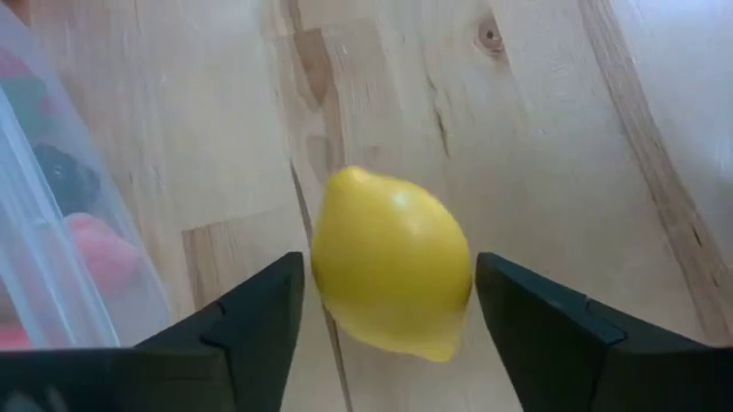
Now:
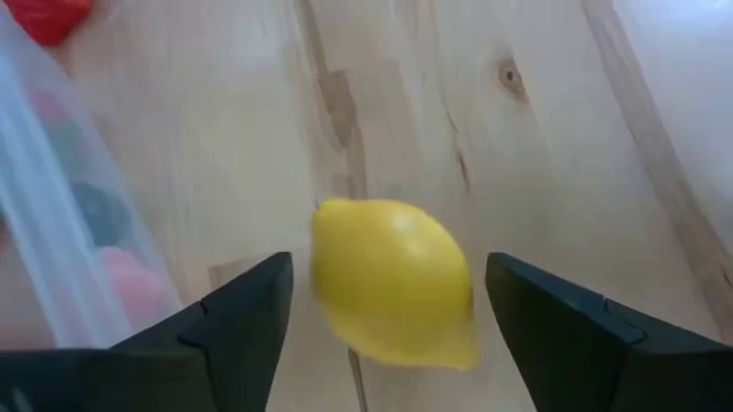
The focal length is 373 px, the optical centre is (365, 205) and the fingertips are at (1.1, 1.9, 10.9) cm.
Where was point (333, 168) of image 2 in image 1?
[309, 129]
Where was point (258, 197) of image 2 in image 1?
[231, 159]
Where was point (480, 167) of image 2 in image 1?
[460, 133]
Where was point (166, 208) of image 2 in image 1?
[136, 170]
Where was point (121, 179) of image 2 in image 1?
[89, 140]
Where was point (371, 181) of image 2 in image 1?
[349, 142]
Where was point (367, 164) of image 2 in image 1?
[344, 125]
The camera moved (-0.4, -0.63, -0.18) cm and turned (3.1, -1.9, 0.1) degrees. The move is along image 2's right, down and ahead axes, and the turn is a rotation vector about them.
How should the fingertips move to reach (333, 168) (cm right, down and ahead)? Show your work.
Same point in image 1: (309, 129)
Lens distortion: small
With the camera's turn undone = (309, 129) rotated by (-3.1, 1.9, -0.1) degrees = (322, 150)
Disparity in y = 150 - 168 = -18 px
Pixels from centre = 150 - 205 = -55 px
Depth = (focal length * move down - pixels from centre * move ahead) / disparity = (373 * (-0.63) - (-55) * (-0.18)) / (-18) = (-234.99 - 9.9) / (-18) = -244.89 / (-18) = 13.6 cm
Right of the camera = (x - centre x) * depth / focal length = (333 - 365) * 13.6 / 373 = -1.2 cm
Down from the camera = (y - centre y) * depth / focal length = (168 - 205) * 13.6 / 373 = -1.3 cm
From the fingertips = (right, down, depth) - fingertips = (-1.2, -1.3, 13.6) - (1.1, 1.9, 10.9) = (-2.3, -3.2, 2.7) cm
Between the fingers? no
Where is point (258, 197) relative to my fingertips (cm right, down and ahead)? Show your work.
Same point in image 1: (231, 159)
Lens distortion: small
With the camera's turn undone = (231, 159) rotated by (-3.1, 1.9, -0.1) degrees = (245, 180)
Disparity in y = 180 - 197 = -17 px
Pixels from centre = 180 - 205 = -25 px
Depth = (focal length * move down - pixels from centre * move ahead) / disparity = (373 * (-0.63) - (-25) * (-0.18)) / (-17) = (-234.99 - 4.5) / (-17) = -239.49 / (-17) = 14.1 cm
Right of the camera = (x - centre x) * depth / focal length = (258 - 365) * 14.1 / 373 = -4.0 cm
Down from the camera = (y - centre y) * depth / focal length = (197 - 205) * 14.1 / 373 = -0.3 cm
From the fingertips = (right, down, depth) - fingertips = (-4.0, -0.3, 14.1) - (1.1, 1.9, 10.9) = (-5.1, -2.2, 3.2) cm
Between the fingers? no
